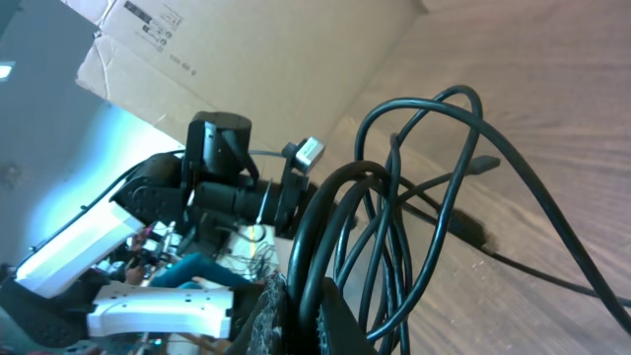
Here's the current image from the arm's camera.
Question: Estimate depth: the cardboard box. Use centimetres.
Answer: 94.7

